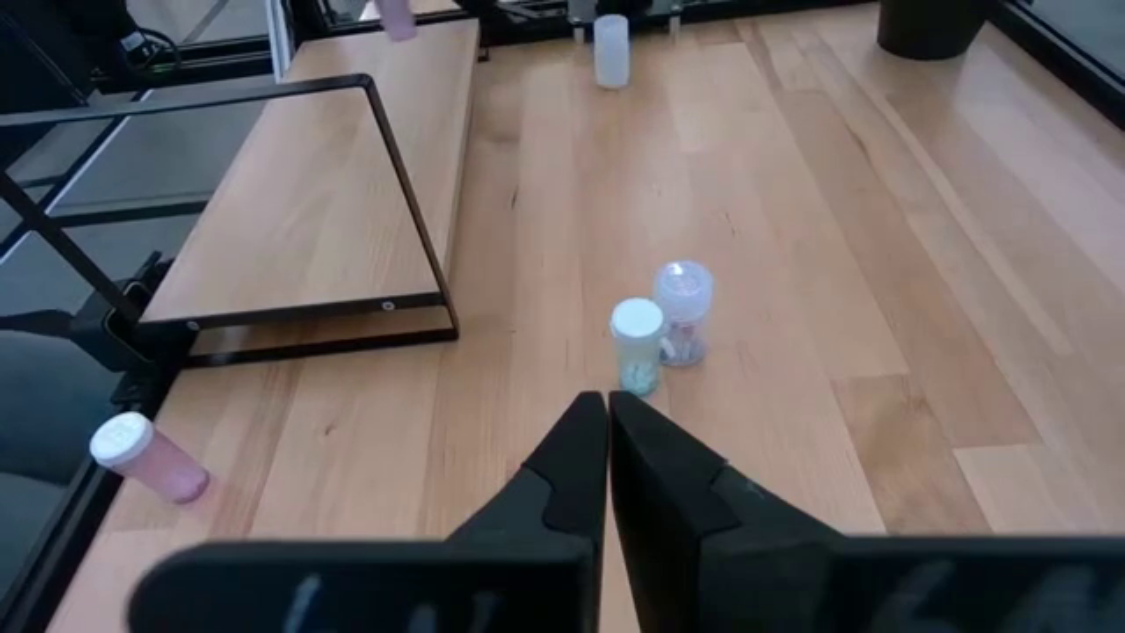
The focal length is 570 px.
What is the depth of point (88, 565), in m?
0.308
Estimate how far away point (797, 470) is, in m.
0.298
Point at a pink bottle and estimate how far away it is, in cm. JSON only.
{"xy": [134, 449], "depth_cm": 28.4}
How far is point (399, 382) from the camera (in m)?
0.365
